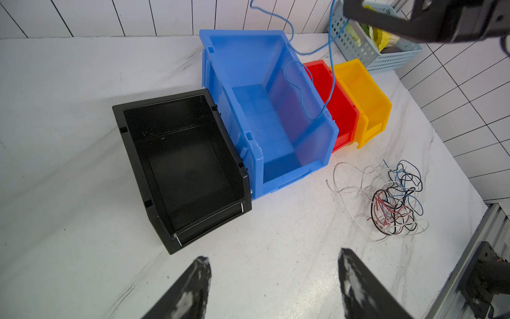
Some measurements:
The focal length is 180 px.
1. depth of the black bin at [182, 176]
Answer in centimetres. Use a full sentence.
The z-distance from the camera to the black bin at [182, 176] is 28.4 cm.
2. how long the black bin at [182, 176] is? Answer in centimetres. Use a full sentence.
Physically, the black bin at [182, 176] is about 18.3 cm in length.
